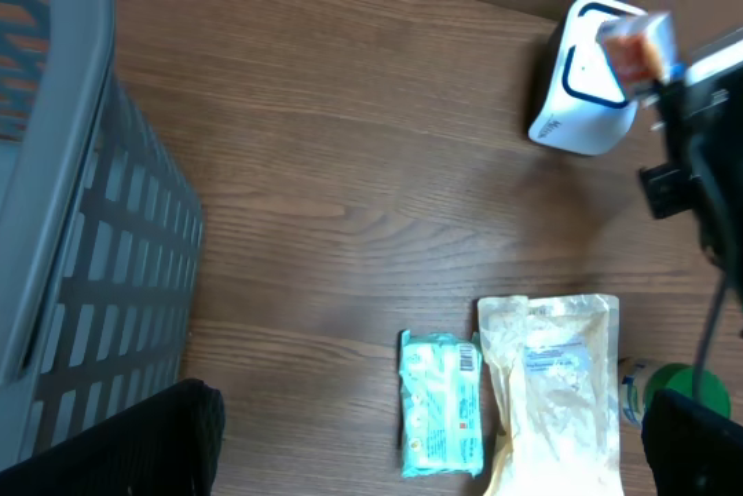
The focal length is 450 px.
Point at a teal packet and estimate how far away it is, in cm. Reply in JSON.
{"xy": [442, 358], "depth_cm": 40.3}
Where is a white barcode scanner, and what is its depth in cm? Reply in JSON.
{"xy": [582, 116], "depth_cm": 42.0}
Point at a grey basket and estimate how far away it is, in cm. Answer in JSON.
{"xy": [95, 208], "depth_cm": 18.4}
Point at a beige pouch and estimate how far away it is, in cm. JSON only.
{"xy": [548, 336], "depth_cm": 42.4}
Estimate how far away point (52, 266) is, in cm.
13.5
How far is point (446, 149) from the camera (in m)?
0.457
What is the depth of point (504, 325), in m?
0.411
